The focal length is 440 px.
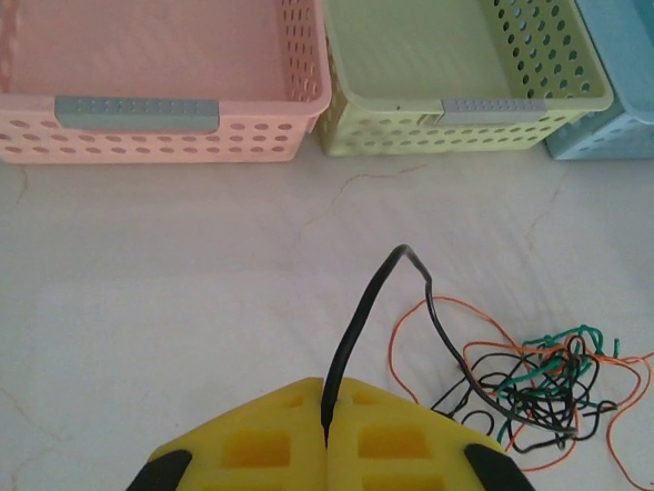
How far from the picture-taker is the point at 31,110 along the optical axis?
0.681 feet

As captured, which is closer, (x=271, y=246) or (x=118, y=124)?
(x=118, y=124)

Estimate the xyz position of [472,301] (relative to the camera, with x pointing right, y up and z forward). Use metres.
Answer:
(0.108, -0.042, 0.326)

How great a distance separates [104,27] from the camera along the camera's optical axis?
0.319 metres

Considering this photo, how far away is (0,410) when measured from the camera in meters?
0.235

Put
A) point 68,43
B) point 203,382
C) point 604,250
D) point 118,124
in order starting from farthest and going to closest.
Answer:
point 604,250 → point 68,43 → point 203,382 → point 118,124

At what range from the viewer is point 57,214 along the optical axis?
0.274m

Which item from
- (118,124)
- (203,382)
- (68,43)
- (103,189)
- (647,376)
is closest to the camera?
(118,124)

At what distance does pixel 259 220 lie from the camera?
306 mm

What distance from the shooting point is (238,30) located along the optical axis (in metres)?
0.346

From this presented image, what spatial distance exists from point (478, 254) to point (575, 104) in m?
0.125

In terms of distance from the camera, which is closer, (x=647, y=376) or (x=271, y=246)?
(x=271, y=246)

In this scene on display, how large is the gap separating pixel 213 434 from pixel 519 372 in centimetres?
29.9

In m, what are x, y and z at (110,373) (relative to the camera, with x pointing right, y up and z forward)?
(-0.127, -0.075, 0.253)

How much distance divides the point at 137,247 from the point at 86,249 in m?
0.030

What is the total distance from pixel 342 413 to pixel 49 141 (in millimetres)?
255

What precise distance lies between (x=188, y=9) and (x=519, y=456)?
41.2cm

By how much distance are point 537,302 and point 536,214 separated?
0.250 feet

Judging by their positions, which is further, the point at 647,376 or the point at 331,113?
the point at 647,376

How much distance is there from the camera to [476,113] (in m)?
0.279

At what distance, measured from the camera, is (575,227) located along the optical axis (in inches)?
14.69

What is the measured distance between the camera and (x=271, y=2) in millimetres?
361

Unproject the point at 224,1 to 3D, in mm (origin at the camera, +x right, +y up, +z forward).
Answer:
(-84, 200, 352)
